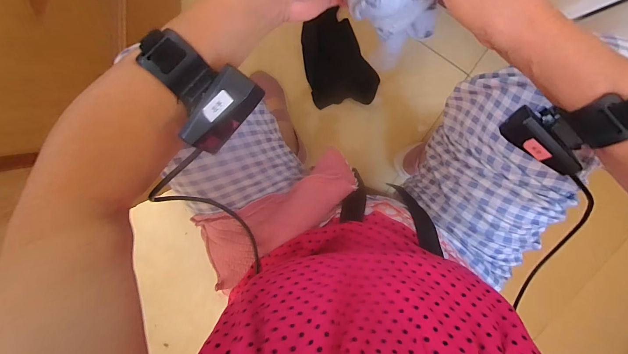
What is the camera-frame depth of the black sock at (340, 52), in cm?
69.0
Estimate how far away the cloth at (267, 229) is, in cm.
38.6
